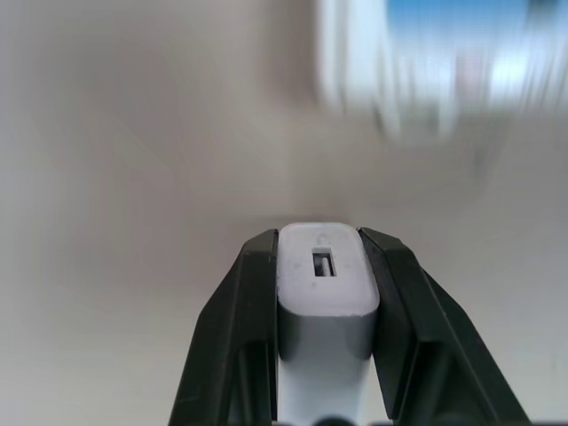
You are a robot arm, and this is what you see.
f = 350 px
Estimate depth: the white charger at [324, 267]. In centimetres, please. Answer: About 8.3 cm
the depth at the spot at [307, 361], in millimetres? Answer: About 76 mm
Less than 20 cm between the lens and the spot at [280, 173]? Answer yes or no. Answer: Yes
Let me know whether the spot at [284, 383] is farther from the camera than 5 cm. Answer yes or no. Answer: Yes
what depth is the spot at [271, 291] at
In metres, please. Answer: About 0.068 m
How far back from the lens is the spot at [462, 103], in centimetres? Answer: About 9.0 cm
